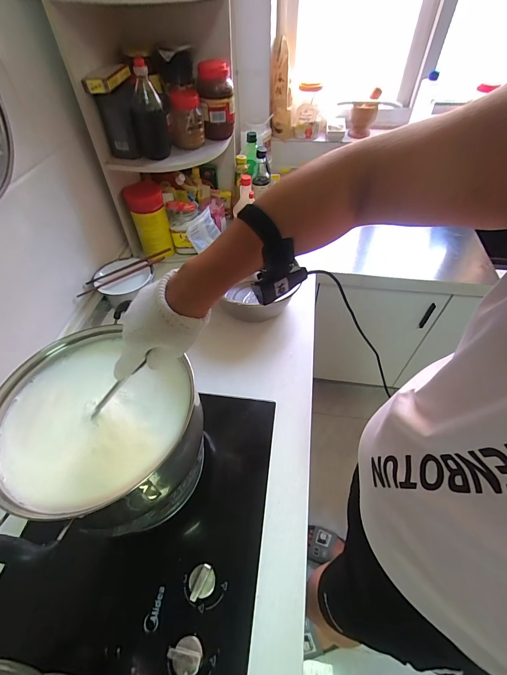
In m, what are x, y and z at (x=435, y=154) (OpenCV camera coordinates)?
(0.156, -0.157, 0.264)

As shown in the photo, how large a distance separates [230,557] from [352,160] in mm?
790

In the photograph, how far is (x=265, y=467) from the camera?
0.801 metres

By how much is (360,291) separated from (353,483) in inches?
24.38

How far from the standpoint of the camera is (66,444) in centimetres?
41.9

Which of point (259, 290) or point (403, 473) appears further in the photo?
point (259, 290)

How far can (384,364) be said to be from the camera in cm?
130.5

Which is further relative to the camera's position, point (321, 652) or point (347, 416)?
point (347, 416)

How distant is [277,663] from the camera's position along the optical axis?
0.431 metres

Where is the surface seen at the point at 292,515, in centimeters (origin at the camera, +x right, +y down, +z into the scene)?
(6.9, 31.7, 54.9)

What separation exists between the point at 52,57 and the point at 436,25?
1.480m

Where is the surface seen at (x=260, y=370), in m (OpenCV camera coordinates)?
(0.018, 0.082, 0.757)

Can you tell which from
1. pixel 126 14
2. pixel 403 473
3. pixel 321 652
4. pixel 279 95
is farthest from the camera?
pixel 279 95

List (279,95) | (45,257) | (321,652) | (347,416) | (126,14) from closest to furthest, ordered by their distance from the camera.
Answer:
(126,14) < (45,257) < (321,652) < (279,95) < (347,416)

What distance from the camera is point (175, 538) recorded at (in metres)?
0.696

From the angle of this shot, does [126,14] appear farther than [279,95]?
No

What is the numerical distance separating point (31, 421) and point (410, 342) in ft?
3.907

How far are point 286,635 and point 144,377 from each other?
433 mm

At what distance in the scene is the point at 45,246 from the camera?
2.285 feet

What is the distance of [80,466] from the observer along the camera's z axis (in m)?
0.399

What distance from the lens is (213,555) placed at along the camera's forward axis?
69.2 cm

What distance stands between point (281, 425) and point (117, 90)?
31.76 inches

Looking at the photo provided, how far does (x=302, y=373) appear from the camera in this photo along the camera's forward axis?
74.6 centimetres
